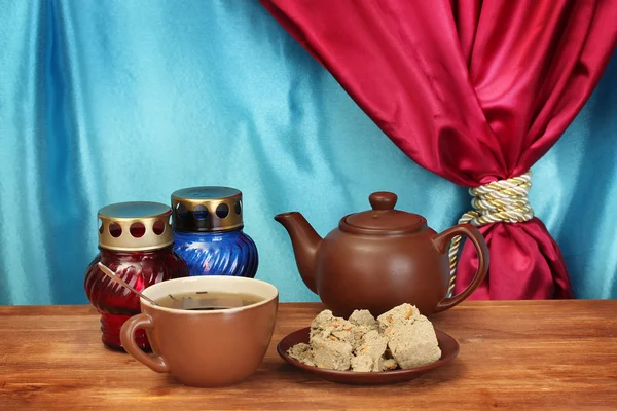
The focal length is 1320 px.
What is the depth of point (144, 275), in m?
1.324
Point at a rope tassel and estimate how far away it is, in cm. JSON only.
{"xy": [494, 210], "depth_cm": 167.0}
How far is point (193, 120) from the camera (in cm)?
170.7
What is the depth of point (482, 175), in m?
1.662
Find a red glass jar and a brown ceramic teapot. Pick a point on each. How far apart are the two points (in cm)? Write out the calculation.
Red glass jar: at (131, 262), depth ≈ 132.7 cm
Brown ceramic teapot: at (379, 260), depth ≈ 133.6 cm
Gap in the image plane ≈ 25.1 cm
Depth gap = 133.6 - 132.7 = 0.9 cm
Total distance = √(gap in the image plane² + depth gap²) = √(25.1² + 0.9²) = 25.1 cm
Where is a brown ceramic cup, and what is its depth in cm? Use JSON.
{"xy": [205, 331], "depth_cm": 119.5}
